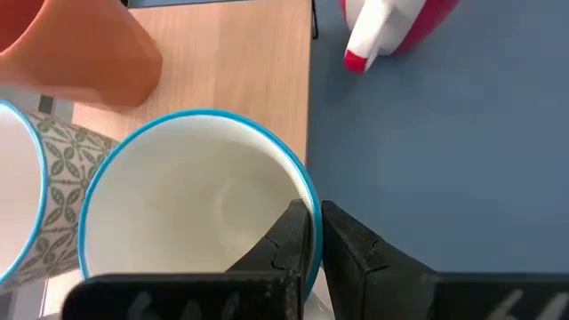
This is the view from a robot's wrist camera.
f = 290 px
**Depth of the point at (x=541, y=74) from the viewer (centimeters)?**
Approx. 22.2cm

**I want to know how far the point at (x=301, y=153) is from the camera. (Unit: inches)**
Approx. 8.1in

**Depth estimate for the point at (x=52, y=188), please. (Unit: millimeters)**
Approx. 115mm

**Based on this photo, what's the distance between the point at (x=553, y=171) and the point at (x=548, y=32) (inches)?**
Approx. 4.3in

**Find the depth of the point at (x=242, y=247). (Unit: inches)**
Approx. 5.6in

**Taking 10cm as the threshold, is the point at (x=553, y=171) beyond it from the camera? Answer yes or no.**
Yes

